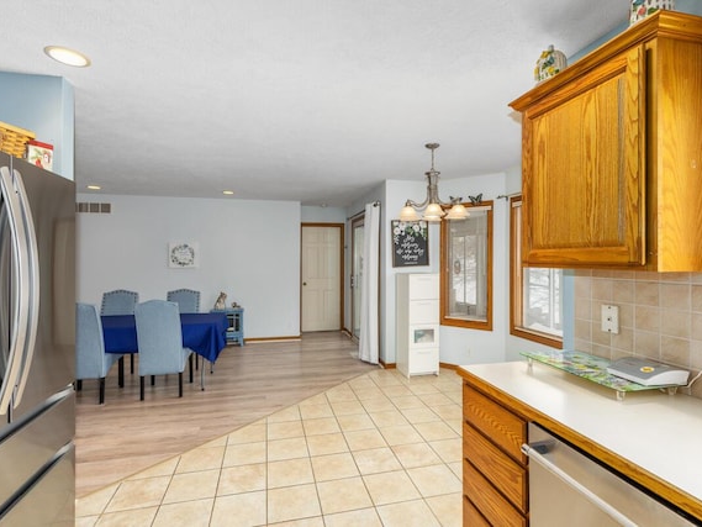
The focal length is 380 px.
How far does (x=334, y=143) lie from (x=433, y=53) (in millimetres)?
1552

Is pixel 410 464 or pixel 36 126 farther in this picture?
pixel 410 464

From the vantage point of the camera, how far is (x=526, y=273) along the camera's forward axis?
4.22m

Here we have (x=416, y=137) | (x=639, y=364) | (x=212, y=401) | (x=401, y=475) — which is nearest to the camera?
(x=639, y=364)

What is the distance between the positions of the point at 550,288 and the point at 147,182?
500 cm

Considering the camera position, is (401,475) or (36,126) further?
(401,475)

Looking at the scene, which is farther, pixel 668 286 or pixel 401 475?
pixel 401 475

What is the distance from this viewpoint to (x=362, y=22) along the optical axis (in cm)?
157

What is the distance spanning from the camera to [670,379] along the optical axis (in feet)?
4.28

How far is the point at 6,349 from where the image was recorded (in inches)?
45.6

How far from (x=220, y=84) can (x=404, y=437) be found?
2825 mm

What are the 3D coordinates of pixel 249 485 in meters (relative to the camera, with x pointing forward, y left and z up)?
(2.38, 0.64, -1.41)

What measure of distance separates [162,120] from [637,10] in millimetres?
2756

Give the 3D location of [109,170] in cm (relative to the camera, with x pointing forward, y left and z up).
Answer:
(431, 281, 107)

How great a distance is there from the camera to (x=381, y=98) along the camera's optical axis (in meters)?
2.34

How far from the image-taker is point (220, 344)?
4.19m

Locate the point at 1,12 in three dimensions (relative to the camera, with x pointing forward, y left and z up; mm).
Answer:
(1483, 1407, 1008)

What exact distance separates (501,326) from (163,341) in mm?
3715

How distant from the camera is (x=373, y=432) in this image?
10.2 ft

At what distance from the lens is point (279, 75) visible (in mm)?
2036

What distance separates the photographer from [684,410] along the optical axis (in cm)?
121

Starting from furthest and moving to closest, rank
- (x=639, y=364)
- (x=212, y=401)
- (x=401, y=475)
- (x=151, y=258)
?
(x=151, y=258) → (x=212, y=401) → (x=401, y=475) → (x=639, y=364)

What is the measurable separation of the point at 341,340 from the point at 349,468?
408 centimetres
